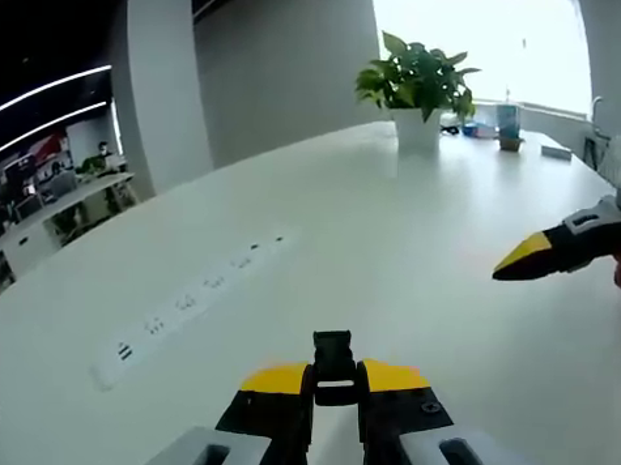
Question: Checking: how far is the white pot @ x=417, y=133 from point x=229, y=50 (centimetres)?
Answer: 302.0 centimetres

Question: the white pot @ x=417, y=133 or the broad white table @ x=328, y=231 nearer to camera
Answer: the broad white table

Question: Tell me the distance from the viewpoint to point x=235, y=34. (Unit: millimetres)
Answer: 2555 millimetres

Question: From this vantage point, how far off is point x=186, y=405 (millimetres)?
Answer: 153 millimetres

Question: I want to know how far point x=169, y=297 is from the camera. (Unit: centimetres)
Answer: 27.3 centimetres

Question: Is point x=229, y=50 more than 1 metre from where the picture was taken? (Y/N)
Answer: Y

